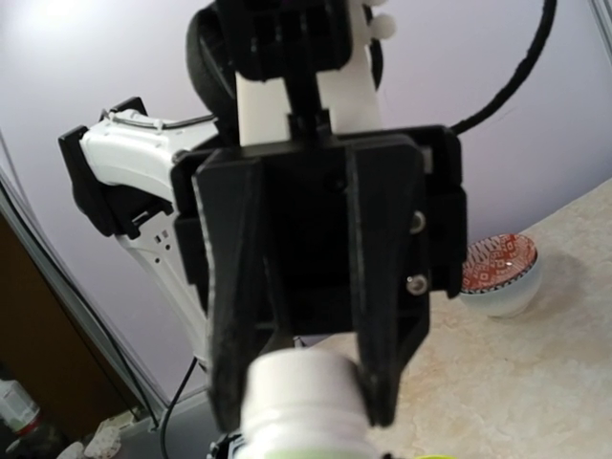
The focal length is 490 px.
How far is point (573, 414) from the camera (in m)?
0.416
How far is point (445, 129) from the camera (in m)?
0.154
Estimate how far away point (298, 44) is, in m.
0.129
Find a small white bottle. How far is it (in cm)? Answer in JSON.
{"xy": [302, 405], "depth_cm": 8.2}
